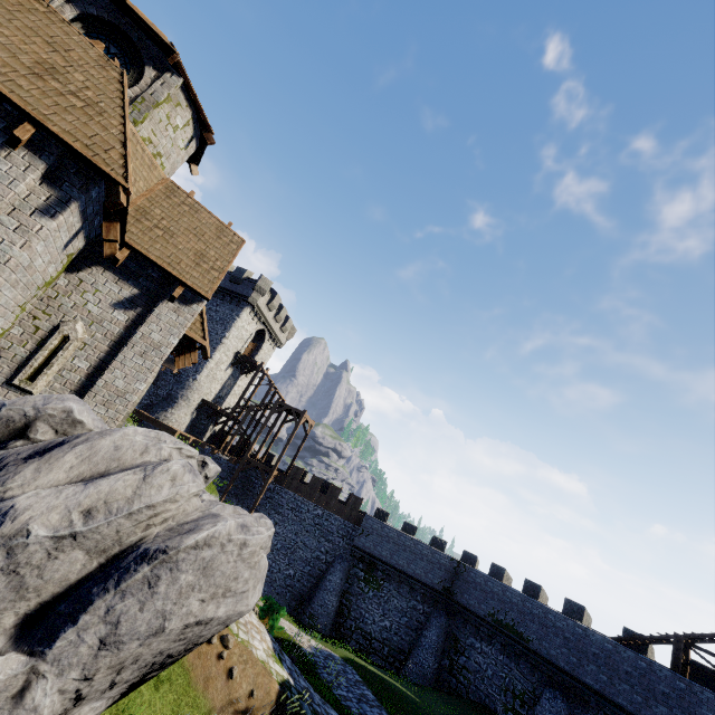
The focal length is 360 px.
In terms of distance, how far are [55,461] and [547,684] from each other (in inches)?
1099

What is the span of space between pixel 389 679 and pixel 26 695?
808 inches

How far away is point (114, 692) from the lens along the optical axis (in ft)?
17.7

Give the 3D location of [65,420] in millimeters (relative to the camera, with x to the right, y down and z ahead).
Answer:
(-4728, 1021, 5785)

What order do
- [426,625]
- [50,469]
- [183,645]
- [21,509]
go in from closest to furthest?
[21,509]
[50,469]
[183,645]
[426,625]

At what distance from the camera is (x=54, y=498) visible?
4465 mm

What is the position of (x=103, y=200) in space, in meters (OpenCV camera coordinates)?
(-5.64, -3.48, 7.93)

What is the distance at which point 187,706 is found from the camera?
26.9ft

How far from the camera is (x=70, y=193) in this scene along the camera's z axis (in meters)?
6.67

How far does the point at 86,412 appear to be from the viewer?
605cm

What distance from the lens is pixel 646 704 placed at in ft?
57.4

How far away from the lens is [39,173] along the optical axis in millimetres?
6305

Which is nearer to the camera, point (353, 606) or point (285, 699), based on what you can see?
point (285, 699)

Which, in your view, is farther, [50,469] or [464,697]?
[464,697]

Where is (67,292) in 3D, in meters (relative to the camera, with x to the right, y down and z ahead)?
(-7.24, -1.63, 8.93)

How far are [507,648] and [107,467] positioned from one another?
28165 millimetres

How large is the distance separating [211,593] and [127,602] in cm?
121

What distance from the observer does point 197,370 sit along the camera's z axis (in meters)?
34.1

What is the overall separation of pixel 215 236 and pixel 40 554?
398 inches

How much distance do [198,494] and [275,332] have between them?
37710mm

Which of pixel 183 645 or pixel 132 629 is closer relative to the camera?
pixel 132 629

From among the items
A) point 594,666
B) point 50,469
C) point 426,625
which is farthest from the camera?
point 426,625

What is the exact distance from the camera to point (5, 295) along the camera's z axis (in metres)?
6.77
